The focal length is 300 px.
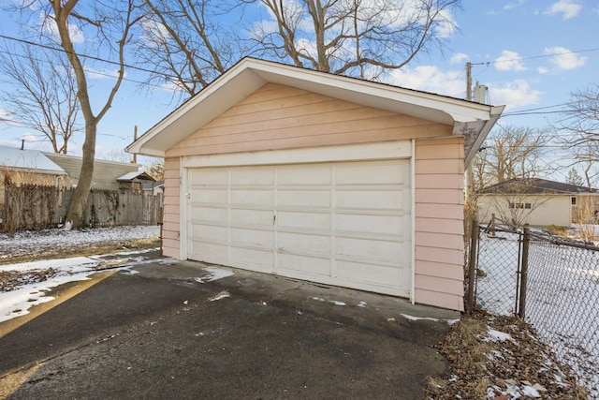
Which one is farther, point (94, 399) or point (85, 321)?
point (85, 321)

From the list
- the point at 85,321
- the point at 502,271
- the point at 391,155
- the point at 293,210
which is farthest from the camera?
the point at 502,271

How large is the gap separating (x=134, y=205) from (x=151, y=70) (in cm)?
595

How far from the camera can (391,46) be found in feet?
37.9

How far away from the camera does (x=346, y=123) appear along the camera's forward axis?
4426 millimetres

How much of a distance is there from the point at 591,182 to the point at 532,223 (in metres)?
5.69

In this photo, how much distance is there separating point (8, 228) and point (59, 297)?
871 centimetres

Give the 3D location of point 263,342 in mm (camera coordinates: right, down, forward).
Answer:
(-357, 1411, 2939)

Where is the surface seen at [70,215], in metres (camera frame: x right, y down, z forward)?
(-8.92, 0.62, 11.55)

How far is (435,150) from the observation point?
389cm

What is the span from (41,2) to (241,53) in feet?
24.4

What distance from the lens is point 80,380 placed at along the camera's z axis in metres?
2.28

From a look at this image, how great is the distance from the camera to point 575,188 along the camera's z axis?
21.1m

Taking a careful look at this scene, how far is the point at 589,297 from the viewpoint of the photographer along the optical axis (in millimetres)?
4652

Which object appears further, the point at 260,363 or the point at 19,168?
the point at 19,168

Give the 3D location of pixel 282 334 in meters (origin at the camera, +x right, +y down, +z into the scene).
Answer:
(-0.18, 1.41, 3.11)

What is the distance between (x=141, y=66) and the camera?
39.2ft

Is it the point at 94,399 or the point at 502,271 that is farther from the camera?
the point at 502,271

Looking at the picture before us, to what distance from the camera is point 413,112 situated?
12.8ft

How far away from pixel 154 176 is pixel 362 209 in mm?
31441

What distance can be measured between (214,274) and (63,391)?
3.15 metres

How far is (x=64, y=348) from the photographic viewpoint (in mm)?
2758

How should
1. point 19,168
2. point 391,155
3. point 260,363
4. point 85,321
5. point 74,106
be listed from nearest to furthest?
point 260,363
point 85,321
point 391,155
point 19,168
point 74,106
